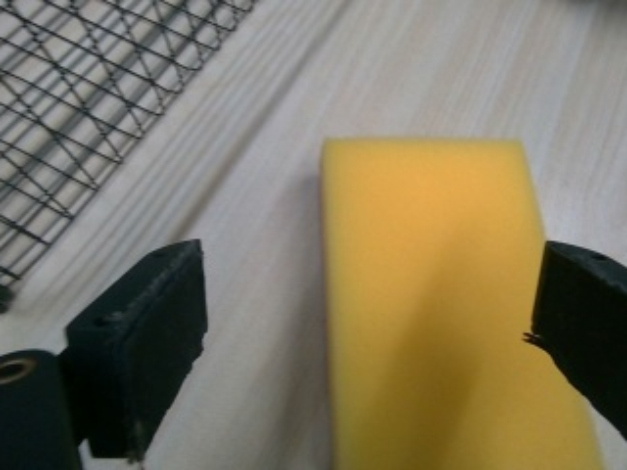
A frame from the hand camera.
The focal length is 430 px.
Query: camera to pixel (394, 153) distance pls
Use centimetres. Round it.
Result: about 14 centimetres
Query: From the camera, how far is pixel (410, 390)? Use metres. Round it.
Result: about 0.11 metres
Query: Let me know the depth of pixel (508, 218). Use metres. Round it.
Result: about 0.13 metres
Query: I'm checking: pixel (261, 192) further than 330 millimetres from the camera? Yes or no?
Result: no
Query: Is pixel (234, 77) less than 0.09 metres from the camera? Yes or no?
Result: no
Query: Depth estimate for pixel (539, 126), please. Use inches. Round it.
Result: about 7 inches
